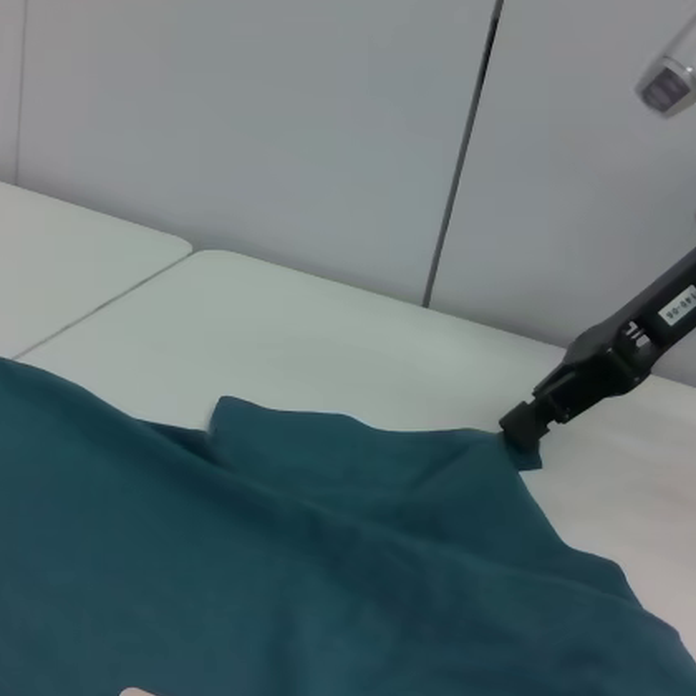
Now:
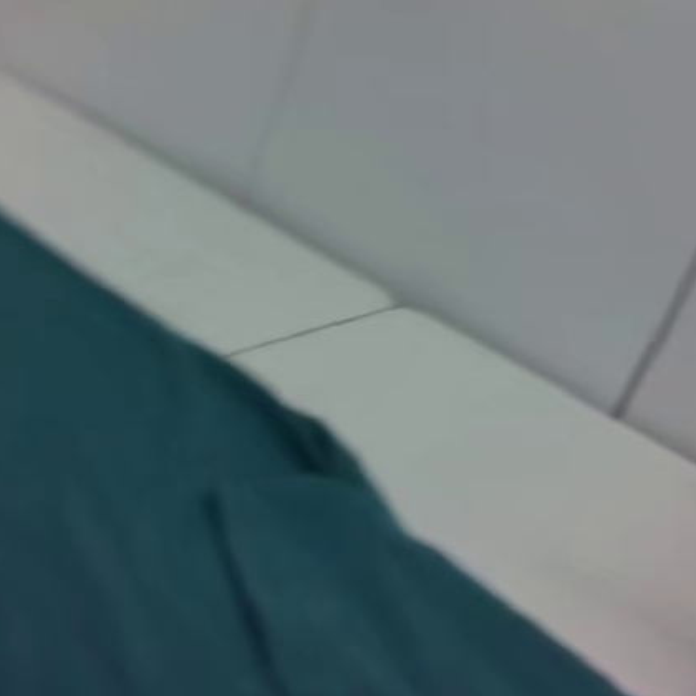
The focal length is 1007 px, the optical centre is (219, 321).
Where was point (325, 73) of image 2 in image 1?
[62, 28]
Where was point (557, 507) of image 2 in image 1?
[387, 415]
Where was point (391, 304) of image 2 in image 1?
[191, 249]
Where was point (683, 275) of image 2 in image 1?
[455, 153]
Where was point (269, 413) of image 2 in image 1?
[77, 406]
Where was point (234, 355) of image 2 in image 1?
[32, 351]
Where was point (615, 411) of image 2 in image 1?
[424, 301]
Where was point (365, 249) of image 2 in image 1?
[152, 200]
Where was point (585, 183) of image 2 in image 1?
[343, 84]
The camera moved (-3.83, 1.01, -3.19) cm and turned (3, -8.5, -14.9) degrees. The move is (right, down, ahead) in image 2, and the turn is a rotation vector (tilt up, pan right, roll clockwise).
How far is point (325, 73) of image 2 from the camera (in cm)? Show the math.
Same point in image 1: (62, 28)
Lens distortion: small
Corrected for the turn = (62, 28) rotated by (-3, 8.5, 14.9) degrees = (284, 75)
Parallax in x = 284 - 325 = -41 px
Pixels from centre = 284 - 219 = 65 px
Depth = (focal length · move right - pixels from centre · move ahead) / parallax = (1007 · (-3.83) - 65 · (-3.19)) / (-41) = (-3856.81 - (-207.35)) / (-41) = -3649.46 / (-41) = 89.0 cm
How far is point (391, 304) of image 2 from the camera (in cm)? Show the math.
Same point in image 1: (191, 249)
Lens distortion: small
Corrected for the turn = (191, 249) rotated by (-3, 8.5, 14.9) degrees = (352, 316)
Parallax in x = 352 - 391 = -39 px
Pixels from centre = 352 - 219 = 133 px
Depth = (focal length · move right - pixels from centre · move ahead) / parallax = (1007 · (-3.83) - 133 · (-3.19)) / (-39) = (-3856.81 - (-424.27)) / (-39) = -3432.54 / (-39) = 88.0 cm
